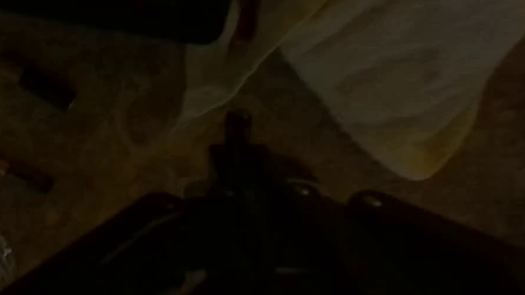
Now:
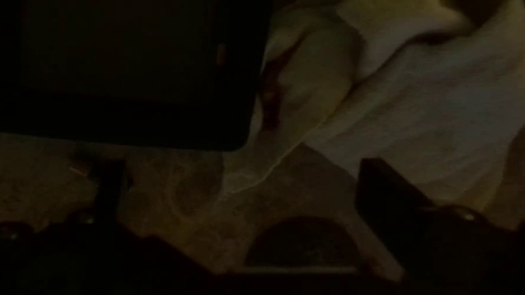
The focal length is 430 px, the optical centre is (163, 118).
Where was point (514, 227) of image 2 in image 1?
[478, 177]
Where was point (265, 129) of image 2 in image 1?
[239, 36]
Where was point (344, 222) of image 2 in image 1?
[312, 162]
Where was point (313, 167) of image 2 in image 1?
[285, 94]
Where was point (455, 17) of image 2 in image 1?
out of view
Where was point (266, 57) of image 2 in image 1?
out of view
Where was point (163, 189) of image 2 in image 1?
[112, 109]
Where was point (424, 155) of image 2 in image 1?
[406, 82]
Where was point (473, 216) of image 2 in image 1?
on the gripper
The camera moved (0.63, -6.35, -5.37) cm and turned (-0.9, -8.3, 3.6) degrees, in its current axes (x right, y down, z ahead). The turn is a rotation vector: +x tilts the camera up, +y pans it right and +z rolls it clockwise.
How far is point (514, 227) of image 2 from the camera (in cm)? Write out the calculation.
Same point in image 1: (478, 177)
Lens distortion: small
With the camera's turn undone = (478, 177) rotated by (0.9, 8.3, -3.6) degrees = (589, 153)
Parallax in x = 589 − 514 = 75 px
Pixels from centre = 589 − 163 = 426 px
Depth = (focal length × move right − pixels from centre × move ahead) ÷ parallax = (430 × 0.63 − 426 × (-5.37)) ÷ 75 = (270.9 − (-2287.62)) ÷ 75 = 2558.52 ÷ 75 = 34.1 cm
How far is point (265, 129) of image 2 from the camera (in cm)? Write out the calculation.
Same point in image 1: (239, 36)
Lens distortion: small
With the camera's turn undone = (239, 36) rotated by (0.9, 8.3, -3.6) degrees = (300, 19)
Parallax in y = 19 − 129 = -110 px
Pixels from centre = 19 − 118 = -99 px
Depth = (focal length × move down − pixels from centre × move ahead) ÷ parallax = (430 × (-6.35) − (-99) × (-5.37)) ÷ (-110) = (-2730.5 − 531.63) ÷ (-110) = -3262.13 ÷ (-110) = 29.7 cm
